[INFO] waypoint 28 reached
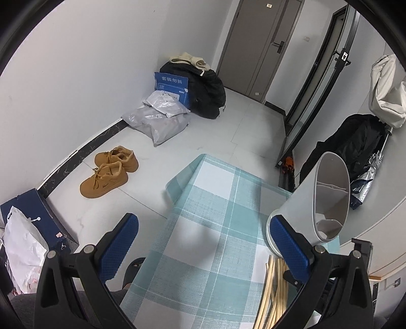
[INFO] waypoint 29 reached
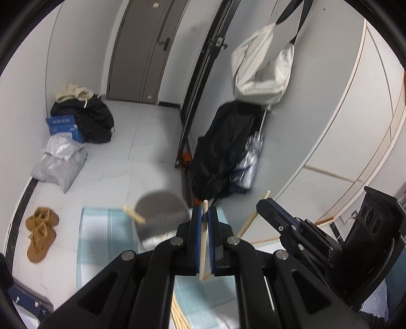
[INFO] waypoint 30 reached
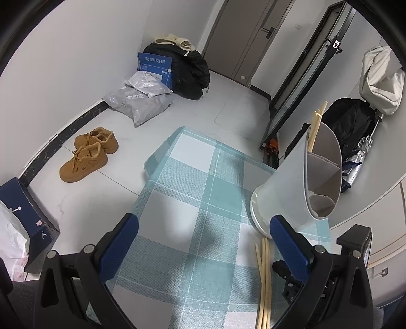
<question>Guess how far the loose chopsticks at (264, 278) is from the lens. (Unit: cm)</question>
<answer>18.5 centimeters, roughly.</answer>
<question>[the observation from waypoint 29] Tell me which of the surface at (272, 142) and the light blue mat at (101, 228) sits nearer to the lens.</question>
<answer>It's the light blue mat at (101, 228).</answer>
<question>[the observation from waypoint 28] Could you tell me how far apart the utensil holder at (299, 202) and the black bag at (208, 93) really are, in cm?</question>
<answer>About 115.9 centimeters, straight-line.</answer>
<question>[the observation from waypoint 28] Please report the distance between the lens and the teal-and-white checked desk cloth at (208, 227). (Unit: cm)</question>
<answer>I'd say 24.8 centimeters.</answer>
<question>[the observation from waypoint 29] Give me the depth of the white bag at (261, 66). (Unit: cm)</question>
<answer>Its depth is about 39.6 centimeters.</answer>
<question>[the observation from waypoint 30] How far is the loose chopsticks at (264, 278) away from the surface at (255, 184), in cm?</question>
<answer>Somewhere around 18.2 centimeters.</answer>
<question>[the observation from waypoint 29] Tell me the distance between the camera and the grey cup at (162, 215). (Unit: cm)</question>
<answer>Approximately 28.1 centimeters.</answer>
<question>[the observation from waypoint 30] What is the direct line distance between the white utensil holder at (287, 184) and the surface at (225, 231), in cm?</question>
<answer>About 11.1 centimeters apart.</answer>
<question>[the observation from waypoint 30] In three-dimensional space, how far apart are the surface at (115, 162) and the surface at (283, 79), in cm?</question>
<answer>Best guess: 238.3 centimeters.</answer>
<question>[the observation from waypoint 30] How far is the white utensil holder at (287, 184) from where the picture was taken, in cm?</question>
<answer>About 17.9 centimeters from the camera.</answer>
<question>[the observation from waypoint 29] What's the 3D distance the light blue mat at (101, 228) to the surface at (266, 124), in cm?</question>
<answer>~61.1 centimeters</answer>
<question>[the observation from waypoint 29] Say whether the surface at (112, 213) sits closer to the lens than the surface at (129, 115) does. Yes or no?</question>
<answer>Yes.</answer>
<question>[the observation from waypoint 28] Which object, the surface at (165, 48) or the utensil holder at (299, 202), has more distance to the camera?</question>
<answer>The surface at (165, 48) is further away.</answer>
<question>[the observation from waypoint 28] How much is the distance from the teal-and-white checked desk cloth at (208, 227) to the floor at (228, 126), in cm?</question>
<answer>Roughly 122.8 centimeters in a straight line.</answer>
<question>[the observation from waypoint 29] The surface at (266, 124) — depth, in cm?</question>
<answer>Around 50.6 centimeters.</answer>
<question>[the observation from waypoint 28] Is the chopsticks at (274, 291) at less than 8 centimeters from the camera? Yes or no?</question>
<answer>No.</answer>
